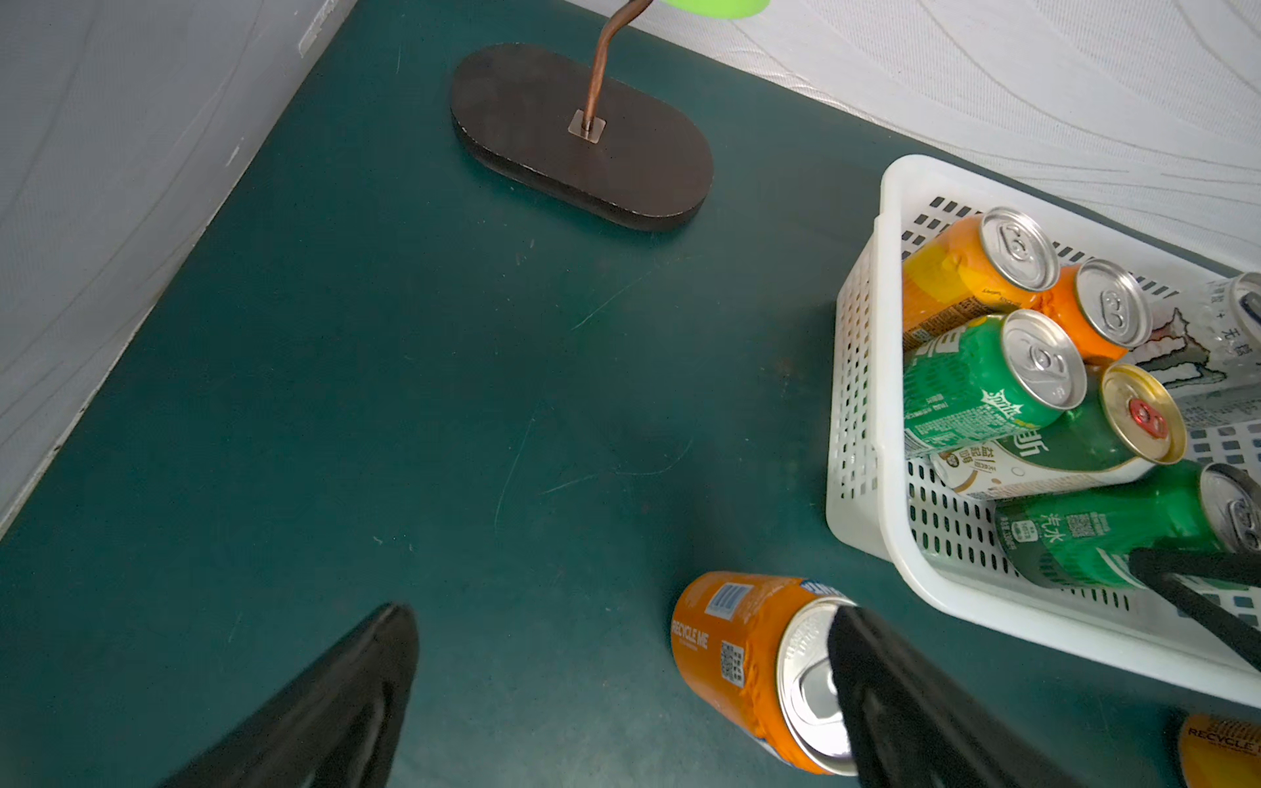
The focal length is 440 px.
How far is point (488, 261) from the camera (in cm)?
31.6
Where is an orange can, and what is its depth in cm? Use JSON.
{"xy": [751, 625], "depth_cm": 17.9}
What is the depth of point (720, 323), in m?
0.341
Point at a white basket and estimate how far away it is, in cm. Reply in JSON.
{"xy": [895, 513], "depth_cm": 20.5}
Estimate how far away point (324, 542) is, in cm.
24.2
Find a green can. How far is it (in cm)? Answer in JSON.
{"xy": [992, 381], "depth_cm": 23.4}
